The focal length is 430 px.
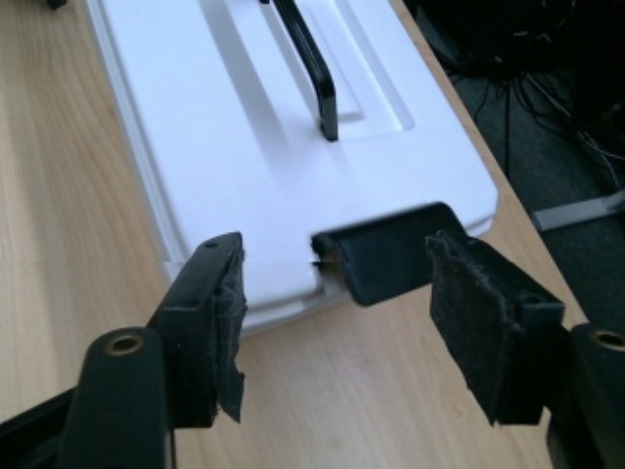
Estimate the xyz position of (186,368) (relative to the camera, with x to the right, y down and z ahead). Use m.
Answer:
(-0.021, 0.023, 0.071)

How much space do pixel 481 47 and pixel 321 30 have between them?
1564mm

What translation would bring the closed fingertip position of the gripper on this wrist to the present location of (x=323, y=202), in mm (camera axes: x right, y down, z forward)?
(-1, -23, 81)

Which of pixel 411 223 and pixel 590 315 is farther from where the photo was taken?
pixel 590 315

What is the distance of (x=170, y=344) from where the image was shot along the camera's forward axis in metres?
0.070

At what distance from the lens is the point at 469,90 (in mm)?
1572

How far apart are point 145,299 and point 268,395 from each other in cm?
10.7

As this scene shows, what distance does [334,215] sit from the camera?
193mm

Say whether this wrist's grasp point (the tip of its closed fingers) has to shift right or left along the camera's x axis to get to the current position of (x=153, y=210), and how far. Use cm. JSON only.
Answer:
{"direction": "left", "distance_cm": 7.4}

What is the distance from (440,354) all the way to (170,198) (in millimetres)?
266

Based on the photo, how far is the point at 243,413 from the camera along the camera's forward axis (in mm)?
280

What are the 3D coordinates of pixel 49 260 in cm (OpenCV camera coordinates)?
(-17.7, 1.8, 27.9)

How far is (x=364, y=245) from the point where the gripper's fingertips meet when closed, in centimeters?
6.8

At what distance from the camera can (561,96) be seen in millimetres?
1742

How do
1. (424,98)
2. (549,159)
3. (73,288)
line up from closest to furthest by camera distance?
(424,98), (73,288), (549,159)

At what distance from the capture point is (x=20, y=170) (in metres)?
0.296

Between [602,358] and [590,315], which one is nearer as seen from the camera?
[602,358]

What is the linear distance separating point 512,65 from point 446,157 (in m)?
1.642

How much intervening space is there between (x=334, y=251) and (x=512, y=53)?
5.536ft

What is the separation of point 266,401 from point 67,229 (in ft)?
0.601

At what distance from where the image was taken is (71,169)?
0.309m

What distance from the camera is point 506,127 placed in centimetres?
155.9

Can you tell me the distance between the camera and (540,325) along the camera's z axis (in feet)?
0.230

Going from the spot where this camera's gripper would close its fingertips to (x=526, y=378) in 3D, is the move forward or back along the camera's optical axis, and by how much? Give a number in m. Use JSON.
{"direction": "back", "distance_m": 0.039}

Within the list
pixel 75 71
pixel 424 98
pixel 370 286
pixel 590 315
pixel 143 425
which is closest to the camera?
pixel 143 425

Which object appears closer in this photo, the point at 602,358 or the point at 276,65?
the point at 602,358

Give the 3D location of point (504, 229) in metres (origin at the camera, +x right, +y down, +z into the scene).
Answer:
(0.195, -0.005, 0.436)
